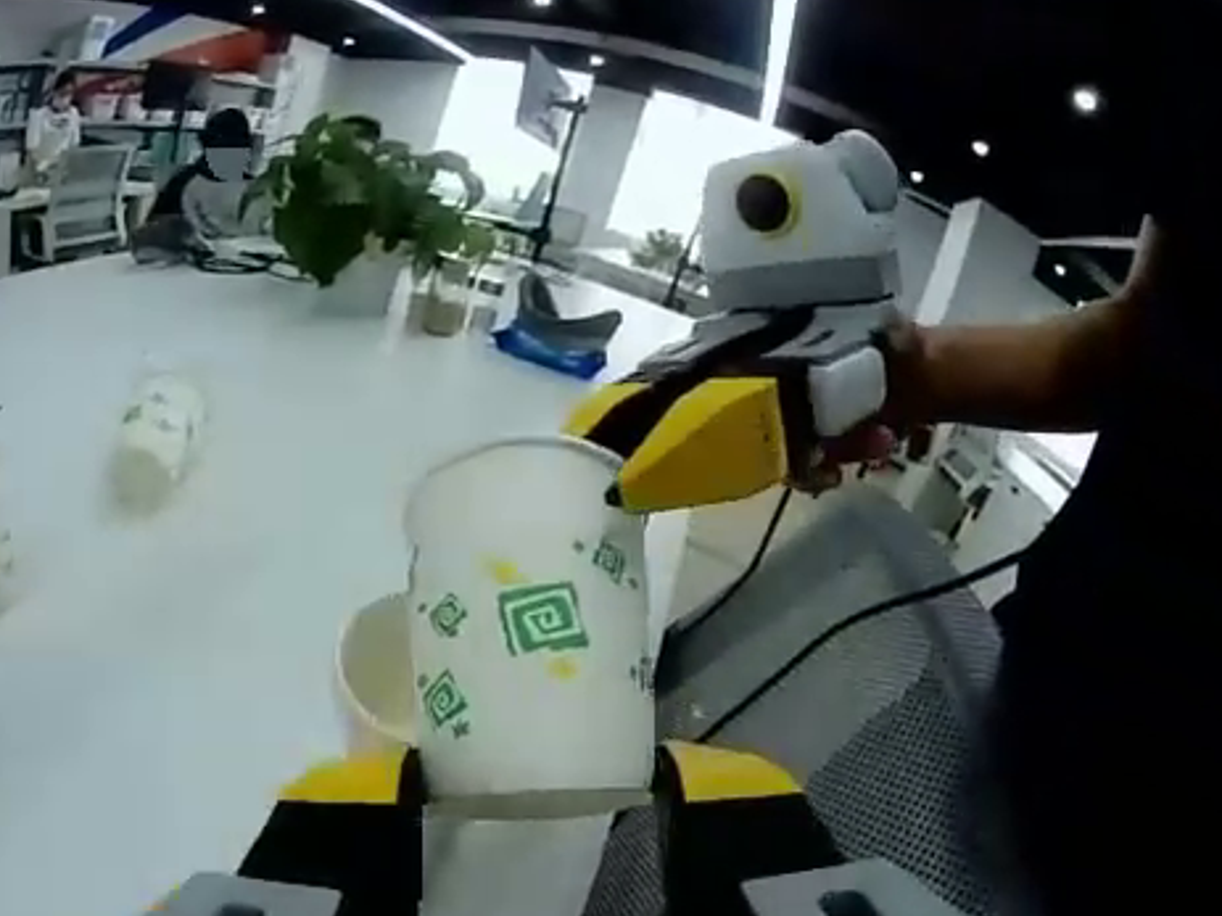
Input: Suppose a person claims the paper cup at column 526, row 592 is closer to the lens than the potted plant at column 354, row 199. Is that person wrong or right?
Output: Right.
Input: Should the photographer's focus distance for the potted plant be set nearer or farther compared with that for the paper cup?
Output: Farther.
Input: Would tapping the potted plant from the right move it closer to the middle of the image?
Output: No.
